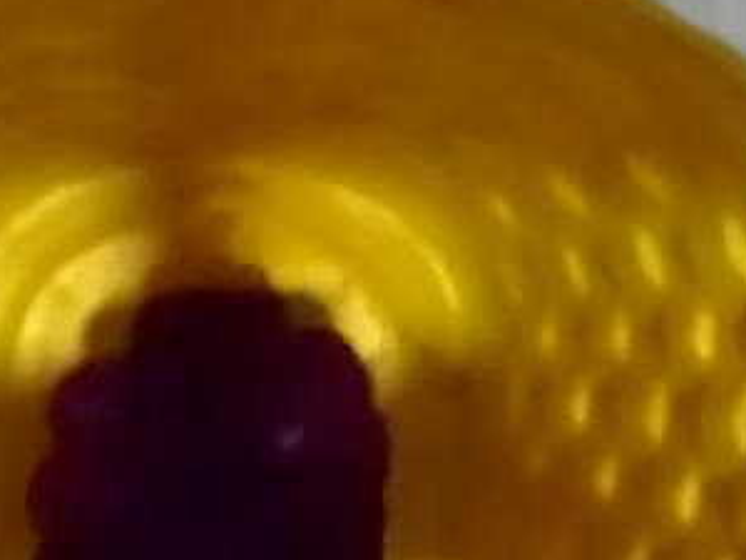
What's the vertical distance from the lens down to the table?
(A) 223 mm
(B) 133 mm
(A) 223 mm

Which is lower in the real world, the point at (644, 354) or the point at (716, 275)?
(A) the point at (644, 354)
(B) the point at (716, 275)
(A) the point at (644, 354)

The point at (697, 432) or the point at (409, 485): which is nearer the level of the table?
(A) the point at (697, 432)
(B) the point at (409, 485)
(B) the point at (409, 485)

